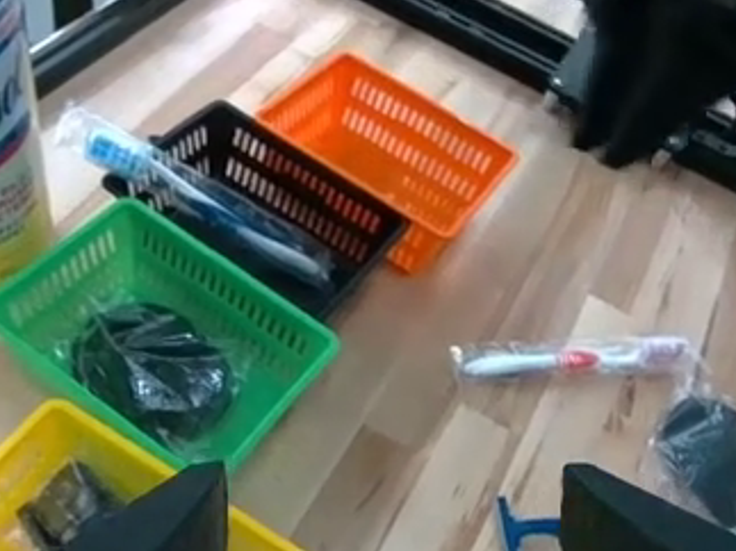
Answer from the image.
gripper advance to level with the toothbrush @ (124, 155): 34.8 cm
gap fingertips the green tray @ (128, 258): 37.8 cm
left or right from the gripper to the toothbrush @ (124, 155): left
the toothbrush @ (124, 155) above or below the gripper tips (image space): above
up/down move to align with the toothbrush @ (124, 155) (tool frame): up: 3.2 cm
